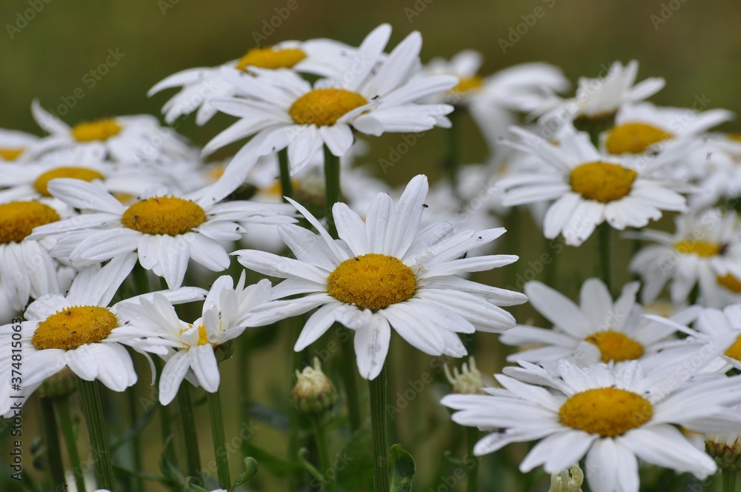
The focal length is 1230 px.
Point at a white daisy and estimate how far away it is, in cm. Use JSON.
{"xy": [386, 280], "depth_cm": 31.3}
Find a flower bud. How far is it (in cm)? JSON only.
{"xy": [313, 390], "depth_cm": 34.5}
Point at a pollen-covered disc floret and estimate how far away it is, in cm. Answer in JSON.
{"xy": [605, 411], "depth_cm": 28.9}
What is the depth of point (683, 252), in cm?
42.3
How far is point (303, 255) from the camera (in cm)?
32.6
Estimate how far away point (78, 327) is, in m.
0.315
